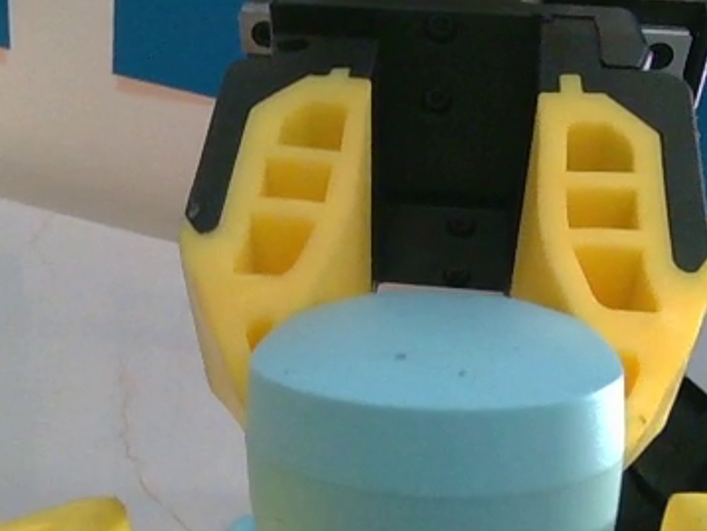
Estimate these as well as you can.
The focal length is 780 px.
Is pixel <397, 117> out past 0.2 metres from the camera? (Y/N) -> N.
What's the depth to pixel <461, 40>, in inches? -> I'd say 6 inches.
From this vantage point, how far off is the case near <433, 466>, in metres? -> The case near <433, 466> sits about 0.07 metres away.
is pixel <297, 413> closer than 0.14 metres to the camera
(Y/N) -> Y.
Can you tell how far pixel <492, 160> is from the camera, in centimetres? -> Close to 15 centimetres.
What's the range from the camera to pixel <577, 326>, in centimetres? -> The depth is 9 centimetres.
